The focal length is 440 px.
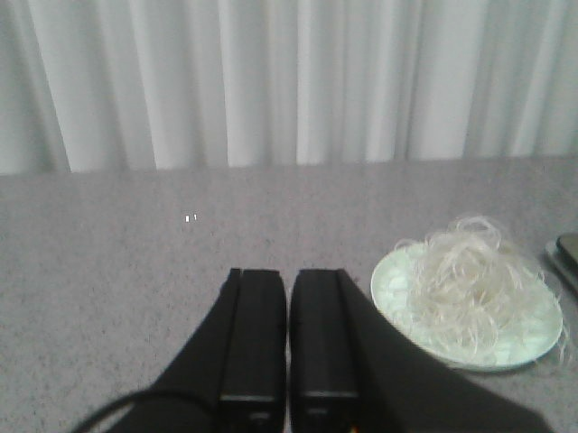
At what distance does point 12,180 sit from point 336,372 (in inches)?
33.97

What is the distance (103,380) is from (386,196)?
0.462 metres

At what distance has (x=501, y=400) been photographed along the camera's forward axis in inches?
2.59

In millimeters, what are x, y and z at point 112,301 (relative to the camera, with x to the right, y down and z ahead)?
(-199, 118, 501)

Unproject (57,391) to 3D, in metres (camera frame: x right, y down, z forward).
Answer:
(-0.209, 0.175, 0.401)

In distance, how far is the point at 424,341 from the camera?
0.405 m

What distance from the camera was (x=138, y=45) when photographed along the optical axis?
698 mm

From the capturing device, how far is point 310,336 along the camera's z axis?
9.0 cm

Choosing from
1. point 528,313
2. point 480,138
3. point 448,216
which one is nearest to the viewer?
point 528,313

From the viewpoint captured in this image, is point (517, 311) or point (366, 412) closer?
point (366, 412)

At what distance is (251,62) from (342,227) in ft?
1.038

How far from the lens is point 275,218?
64.4cm

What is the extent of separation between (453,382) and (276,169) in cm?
73.0

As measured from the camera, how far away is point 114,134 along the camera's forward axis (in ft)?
2.611

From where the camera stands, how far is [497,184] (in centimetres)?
71.7

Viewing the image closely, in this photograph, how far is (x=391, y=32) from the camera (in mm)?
702

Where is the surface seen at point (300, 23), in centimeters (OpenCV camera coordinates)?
(1.6, -27.1, 69.7)

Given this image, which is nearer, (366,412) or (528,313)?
(366,412)

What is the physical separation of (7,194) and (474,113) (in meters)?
0.811

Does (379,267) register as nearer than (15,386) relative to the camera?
No

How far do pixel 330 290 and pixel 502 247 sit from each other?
1.268 feet

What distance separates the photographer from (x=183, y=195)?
718mm

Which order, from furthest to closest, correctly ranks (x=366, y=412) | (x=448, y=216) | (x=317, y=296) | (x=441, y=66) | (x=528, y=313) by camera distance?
(x=441, y=66) > (x=448, y=216) > (x=528, y=313) > (x=317, y=296) > (x=366, y=412)
